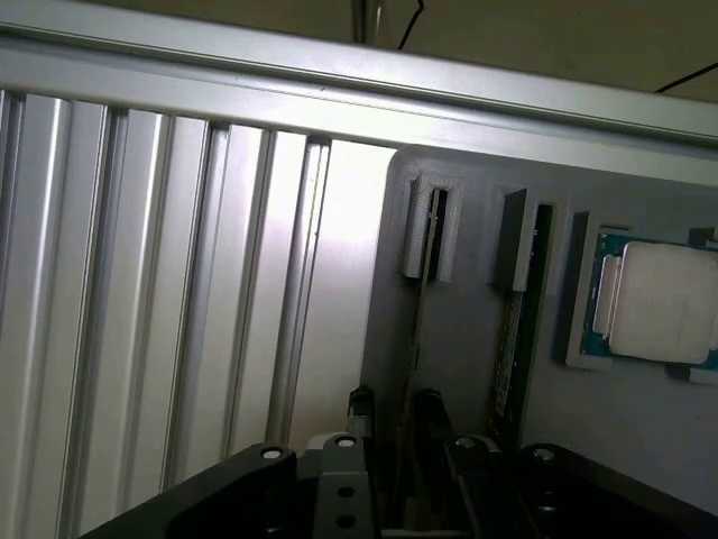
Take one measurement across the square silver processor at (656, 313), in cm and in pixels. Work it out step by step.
Actual span ≈ 4.2 cm
Opposite edges: (653, 360), (663, 243)
Span in the image = √((663 − 653)² + (360 − 243)²) = 117 px
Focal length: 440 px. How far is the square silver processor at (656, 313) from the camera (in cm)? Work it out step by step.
Distance from the camera = focal length × actual span / span in the image = 440 × 4.2 / 117 = 15.8 cm
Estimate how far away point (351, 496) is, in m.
0.08
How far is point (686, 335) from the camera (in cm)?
15.8
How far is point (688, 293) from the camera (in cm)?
15.7
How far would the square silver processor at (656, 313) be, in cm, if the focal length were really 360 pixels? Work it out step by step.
Distance from the camera = focal length × actual span / span in the image = 360 × 4.2 / 117 = 12.9 cm
